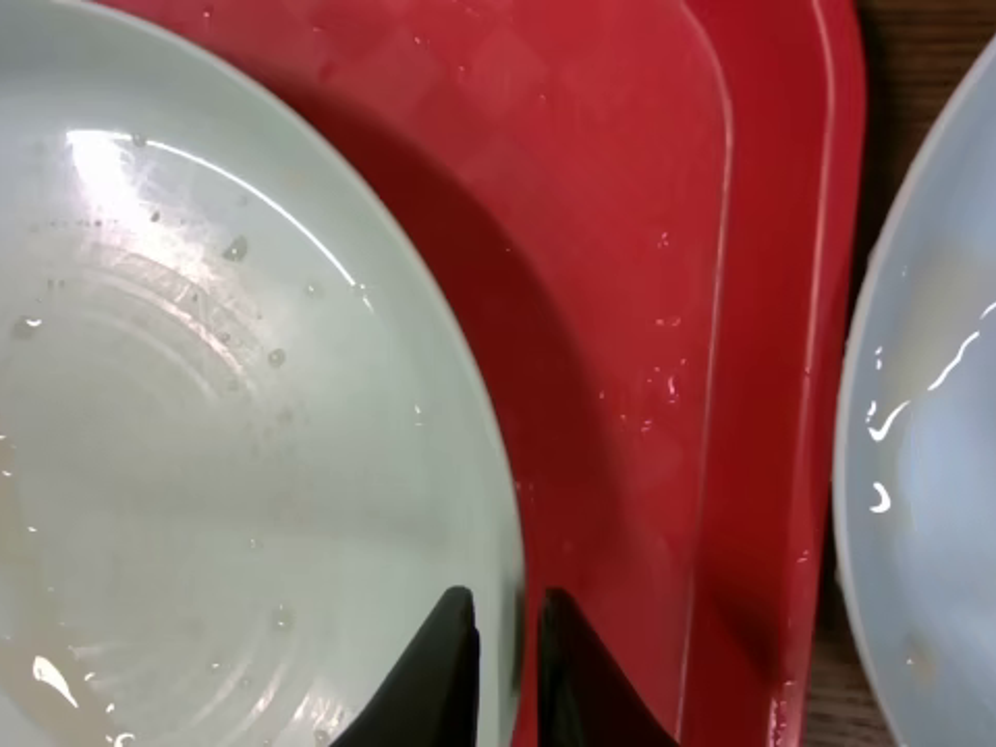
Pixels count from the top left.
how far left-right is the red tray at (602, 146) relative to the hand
right: 1.6 centimeters

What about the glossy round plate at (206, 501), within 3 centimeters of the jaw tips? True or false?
false

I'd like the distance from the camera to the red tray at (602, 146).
11.2 centimeters

